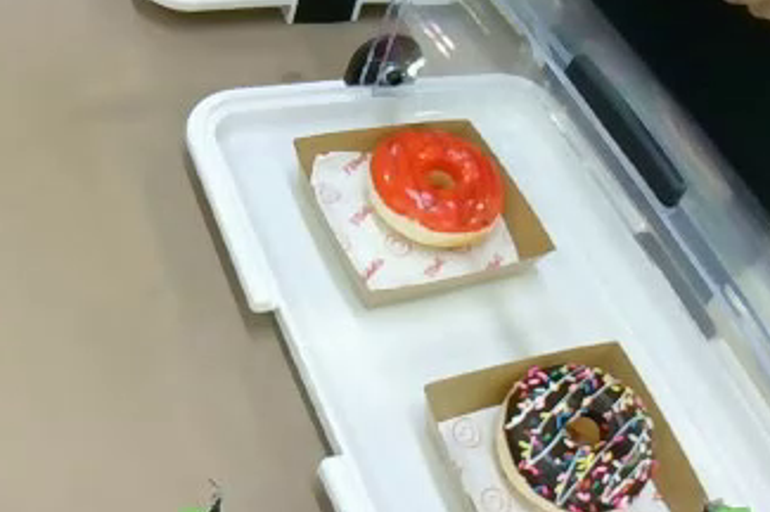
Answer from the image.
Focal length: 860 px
Q1. Reading the photo right to left like a line of Arabic text, do you come to the sprinkled chocolate donut near [576, 430] before or after the photo's centre?
A1. before

Q2. Suppose I rotate this shot 90° counterclockwise to make it portrait. Will the red-glazed donut near [434, 186] sit lower or higher in the frame than the sprinkled chocolate donut near [576, 430]?
A2. lower

